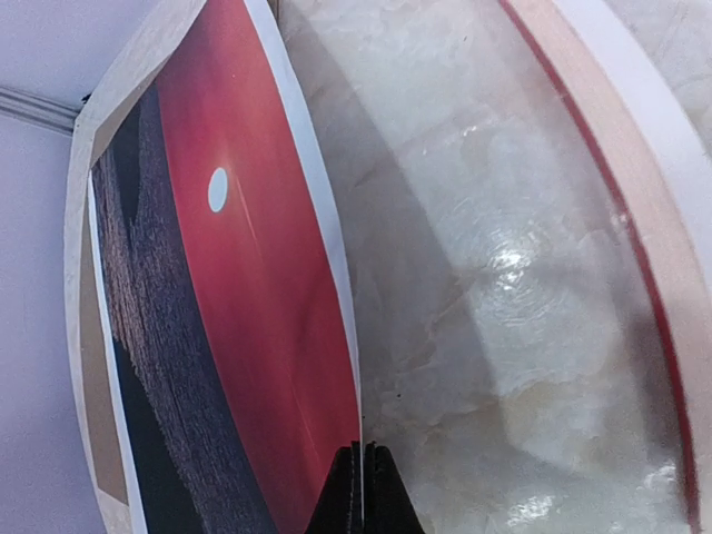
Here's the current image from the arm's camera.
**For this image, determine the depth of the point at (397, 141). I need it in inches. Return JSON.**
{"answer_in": 6.6}

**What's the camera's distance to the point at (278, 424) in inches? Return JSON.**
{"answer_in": 6.6}

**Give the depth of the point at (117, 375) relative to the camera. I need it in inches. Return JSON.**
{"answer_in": 10.4}

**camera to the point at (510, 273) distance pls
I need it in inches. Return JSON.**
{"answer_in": 5.4}

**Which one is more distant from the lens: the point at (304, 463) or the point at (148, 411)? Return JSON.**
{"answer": "point at (148, 411)"}

